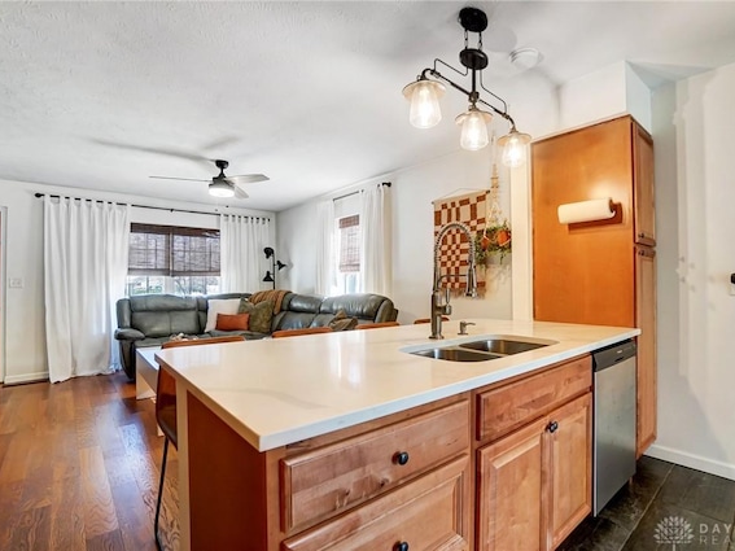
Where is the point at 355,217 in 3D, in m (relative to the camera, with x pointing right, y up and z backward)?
(-0.14, 0.76, -4.89)

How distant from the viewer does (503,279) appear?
3119mm

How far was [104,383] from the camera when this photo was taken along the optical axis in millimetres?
4481

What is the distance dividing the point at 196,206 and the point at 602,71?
5.37m

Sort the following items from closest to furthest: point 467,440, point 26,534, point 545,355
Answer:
point 467,440
point 545,355
point 26,534

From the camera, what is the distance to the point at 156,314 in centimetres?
512

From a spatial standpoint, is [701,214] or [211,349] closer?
[211,349]

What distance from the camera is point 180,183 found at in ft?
15.2

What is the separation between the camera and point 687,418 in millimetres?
2196

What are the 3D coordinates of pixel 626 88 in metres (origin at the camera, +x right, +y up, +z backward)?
(1.49, 1.07, -2.09)

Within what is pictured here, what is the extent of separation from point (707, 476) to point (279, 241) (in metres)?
5.90

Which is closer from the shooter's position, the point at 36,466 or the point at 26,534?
the point at 26,534

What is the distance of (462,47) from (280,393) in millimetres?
1897

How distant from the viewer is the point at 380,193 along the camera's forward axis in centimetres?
430

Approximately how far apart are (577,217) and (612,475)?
1.37 meters

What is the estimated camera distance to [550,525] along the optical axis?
1.37 meters

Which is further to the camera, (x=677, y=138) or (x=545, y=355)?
(x=677, y=138)

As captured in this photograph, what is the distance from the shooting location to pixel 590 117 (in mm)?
2217

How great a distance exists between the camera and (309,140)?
326 cm

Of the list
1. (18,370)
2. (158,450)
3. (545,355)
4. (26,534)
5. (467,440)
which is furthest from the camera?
(18,370)

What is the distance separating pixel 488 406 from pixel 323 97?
2182 millimetres

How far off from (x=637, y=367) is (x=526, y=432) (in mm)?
1241

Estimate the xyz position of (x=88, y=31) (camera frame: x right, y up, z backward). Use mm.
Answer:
(-1335, 1171, -1861)
